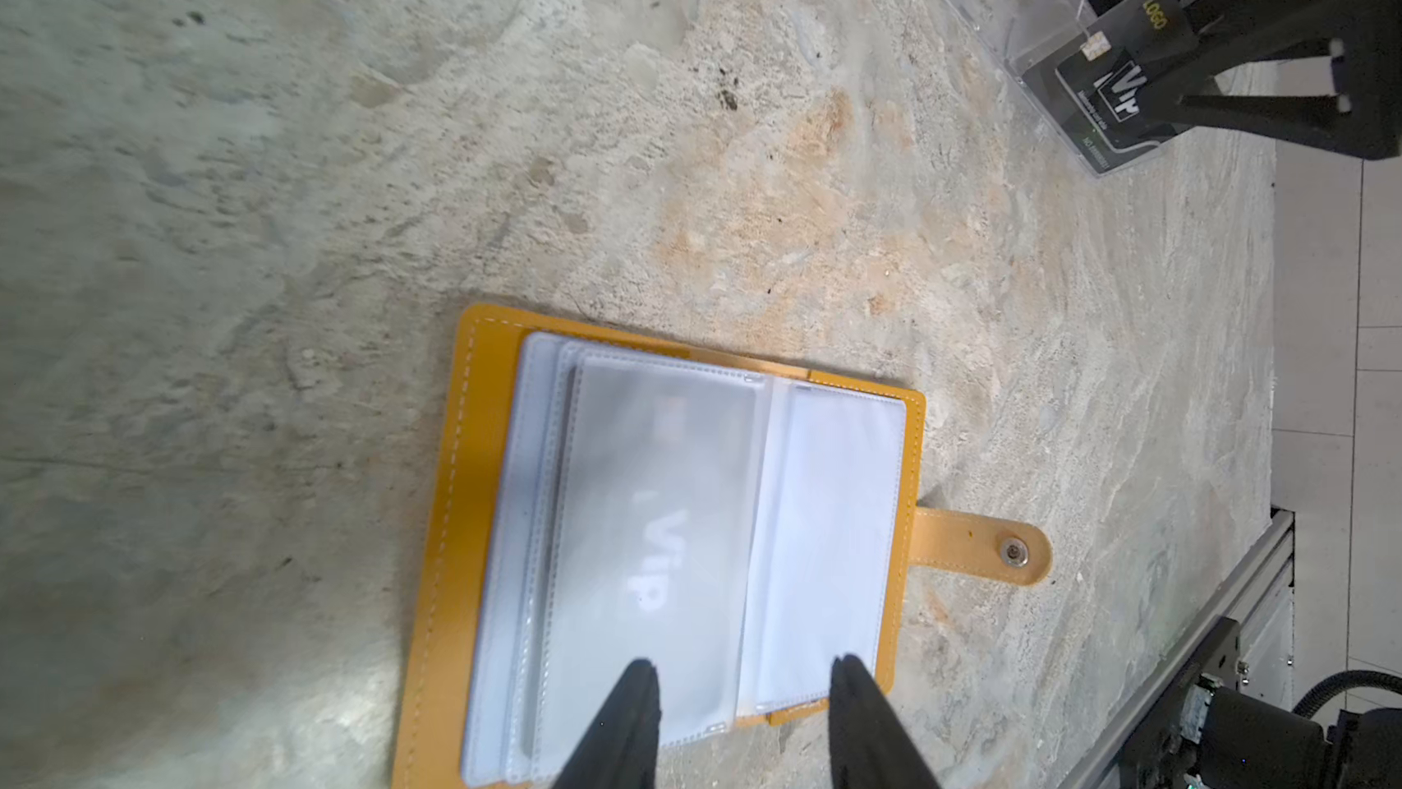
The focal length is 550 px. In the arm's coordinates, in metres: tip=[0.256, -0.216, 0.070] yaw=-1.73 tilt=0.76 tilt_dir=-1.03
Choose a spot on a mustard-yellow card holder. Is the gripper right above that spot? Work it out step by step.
Mustard-yellow card holder: pixel (459, 530)
Spot straight below the gripper: (619, 575)
Offset right in the picture: about -0.036 m
Offset up in the picture: about 0.016 m
Picture right, in the arm's axes = (cos(yaw), sin(yaw)) = (cos(-1.73), sin(-1.73)) = (-0.159, -0.987)
Picture up, in the arm's axes = (-sin(yaw), cos(yaw)) = (0.987, -0.159)
Move = offset right * picture right + offset up * picture up = -0.036 * (-0.159, -0.987) + 0.016 * (0.987, -0.159) = (0.022, 0.033) m
New position = tip + move = (0.256, -0.216) + (0.022, 0.033) = (0.278, -0.183) m
Length of the move = sqrt(0.022^2 + 0.033^2) = 0.040 m
Lined up (within 0.02 m)? 0.040 >= 0.02, so no
